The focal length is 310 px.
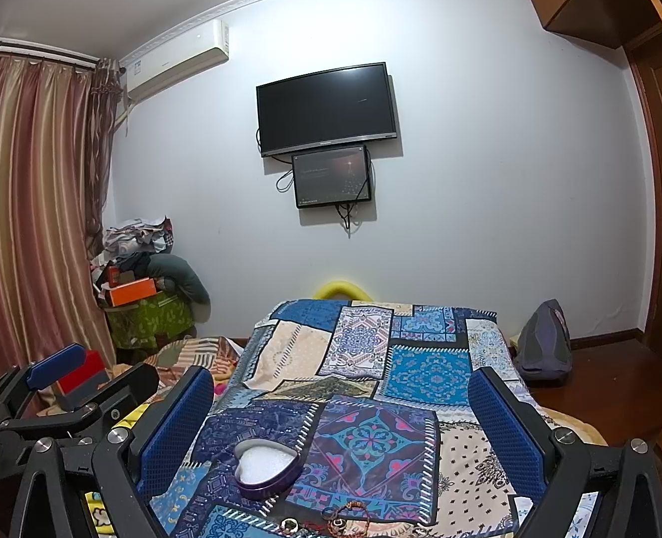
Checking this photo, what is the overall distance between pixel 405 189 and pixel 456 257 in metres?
0.45

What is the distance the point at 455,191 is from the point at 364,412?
132.0cm

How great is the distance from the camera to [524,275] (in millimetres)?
1468

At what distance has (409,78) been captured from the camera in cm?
139.4

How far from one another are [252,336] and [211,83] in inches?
66.00

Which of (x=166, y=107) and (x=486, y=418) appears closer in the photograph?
(x=486, y=418)

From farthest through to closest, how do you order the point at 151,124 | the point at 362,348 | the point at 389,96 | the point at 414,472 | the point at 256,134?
1. the point at 151,124
2. the point at 256,134
3. the point at 389,96
4. the point at 362,348
5. the point at 414,472

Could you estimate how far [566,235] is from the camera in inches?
53.50

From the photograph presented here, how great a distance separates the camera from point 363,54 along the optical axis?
1414 mm

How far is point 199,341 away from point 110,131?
1.89 m

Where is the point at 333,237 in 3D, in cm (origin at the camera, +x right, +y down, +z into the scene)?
(1.6, -16.9, 166.5)

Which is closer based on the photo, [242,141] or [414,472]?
[414,472]

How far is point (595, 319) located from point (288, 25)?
2.65m

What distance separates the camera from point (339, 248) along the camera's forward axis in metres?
1.67

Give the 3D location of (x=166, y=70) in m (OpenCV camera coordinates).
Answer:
(-1.099, -1.339, 1.520)

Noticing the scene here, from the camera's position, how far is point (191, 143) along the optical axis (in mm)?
1733

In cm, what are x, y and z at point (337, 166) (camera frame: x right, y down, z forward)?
(3.1, -52.1, 150.6)

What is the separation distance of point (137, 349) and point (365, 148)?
5.706ft

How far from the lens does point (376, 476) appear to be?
0.36 m

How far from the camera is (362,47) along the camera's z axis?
1.40 meters

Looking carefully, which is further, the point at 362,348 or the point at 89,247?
the point at 89,247

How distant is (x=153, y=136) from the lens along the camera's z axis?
1783 millimetres

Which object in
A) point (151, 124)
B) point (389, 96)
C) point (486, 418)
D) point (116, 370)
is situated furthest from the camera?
point (151, 124)
